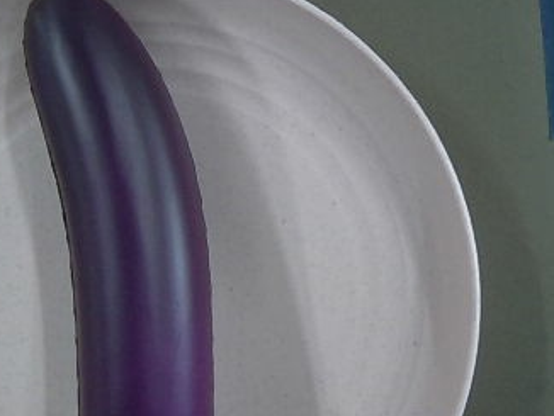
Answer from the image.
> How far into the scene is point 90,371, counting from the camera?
9.6 inches
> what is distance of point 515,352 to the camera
10.9 inches
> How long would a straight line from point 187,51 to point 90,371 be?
4.5 inches
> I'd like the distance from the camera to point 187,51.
11.3 inches
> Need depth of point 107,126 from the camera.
9.8 inches
